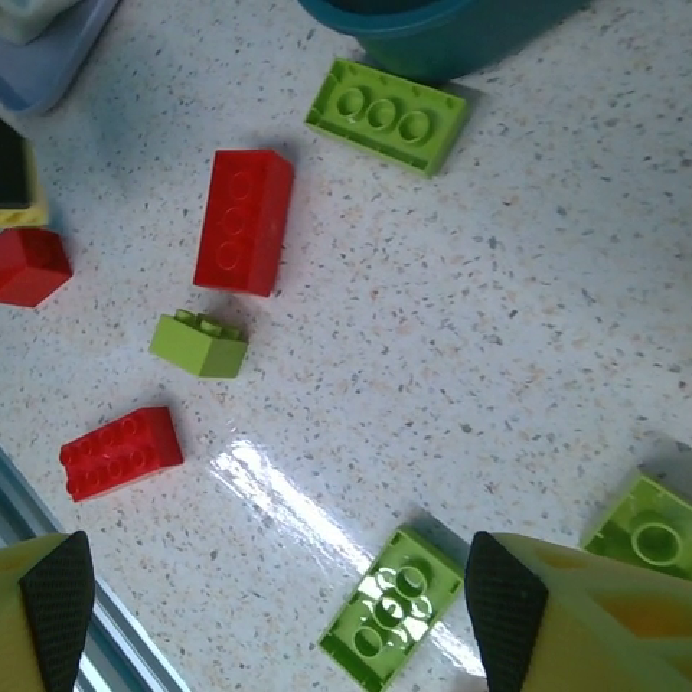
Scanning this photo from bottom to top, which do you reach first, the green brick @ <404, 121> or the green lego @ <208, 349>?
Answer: the green lego
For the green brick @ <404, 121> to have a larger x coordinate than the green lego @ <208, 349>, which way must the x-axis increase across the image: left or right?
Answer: right
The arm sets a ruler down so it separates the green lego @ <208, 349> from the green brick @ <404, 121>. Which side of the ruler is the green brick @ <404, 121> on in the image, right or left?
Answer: right
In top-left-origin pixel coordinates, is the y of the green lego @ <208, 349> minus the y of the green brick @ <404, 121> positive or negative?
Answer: positive
